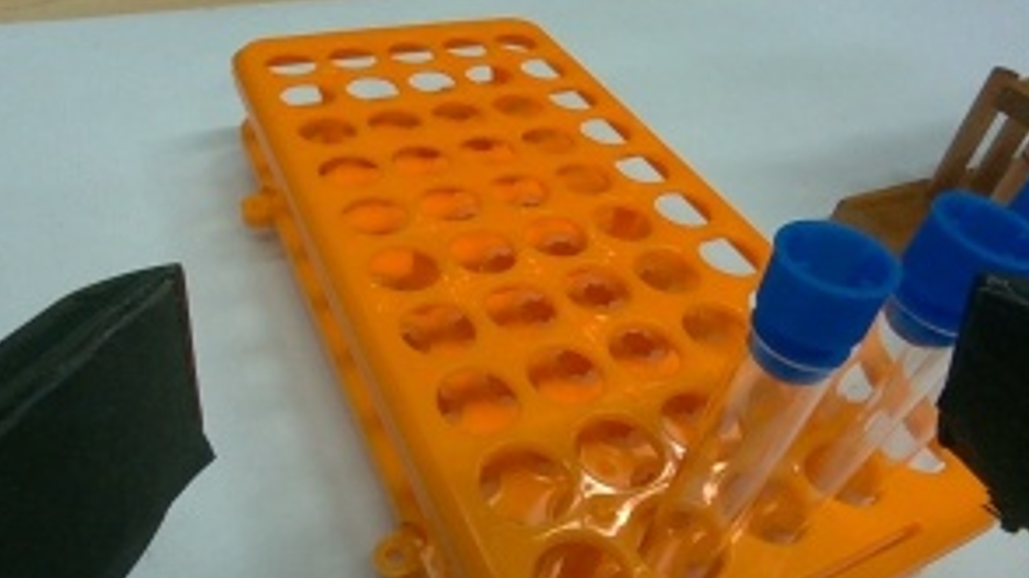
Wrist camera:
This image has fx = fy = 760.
Would a gripper nudging the blue cap at <827, 278> straight to the image's closest side edge push it left or right?
right

Should someone behind the camera, looking the same way, grab the blue cap at <827, 278> with their left or right hand to avoid reaching across their body?
right

